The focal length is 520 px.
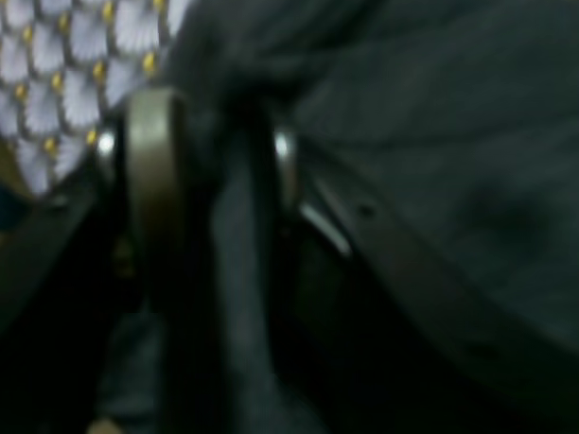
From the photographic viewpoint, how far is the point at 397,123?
0.137 m

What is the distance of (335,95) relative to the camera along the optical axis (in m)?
0.143

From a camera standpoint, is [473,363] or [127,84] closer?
[473,363]

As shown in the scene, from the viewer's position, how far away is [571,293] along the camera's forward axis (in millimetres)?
120

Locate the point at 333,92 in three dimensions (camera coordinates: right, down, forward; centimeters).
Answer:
(1.2, -3.5, 14.3)

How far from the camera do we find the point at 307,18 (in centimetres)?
14.3

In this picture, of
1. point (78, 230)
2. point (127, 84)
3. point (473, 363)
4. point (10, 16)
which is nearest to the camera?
point (473, 363)

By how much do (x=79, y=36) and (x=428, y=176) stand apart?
0.161 m

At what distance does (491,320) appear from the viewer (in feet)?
0.214

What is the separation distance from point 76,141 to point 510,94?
0.158 metres

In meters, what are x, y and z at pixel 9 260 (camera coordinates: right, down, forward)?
(-0.040, 0.006, 0.071)

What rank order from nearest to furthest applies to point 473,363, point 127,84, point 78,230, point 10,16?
1. point 473,363
2. point 78,230
3. point 127,84
4. point 10,16

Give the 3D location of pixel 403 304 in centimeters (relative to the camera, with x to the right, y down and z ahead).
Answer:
(1.3, 1.0, 6.5)

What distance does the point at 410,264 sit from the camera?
0.073m

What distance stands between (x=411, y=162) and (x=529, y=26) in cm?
4.2

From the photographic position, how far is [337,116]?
0.142m

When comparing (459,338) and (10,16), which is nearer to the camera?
(459,338)

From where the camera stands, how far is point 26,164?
0.212 metres

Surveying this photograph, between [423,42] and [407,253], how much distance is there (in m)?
0.082

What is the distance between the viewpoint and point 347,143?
5.51 inches

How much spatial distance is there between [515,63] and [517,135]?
0.70 inches
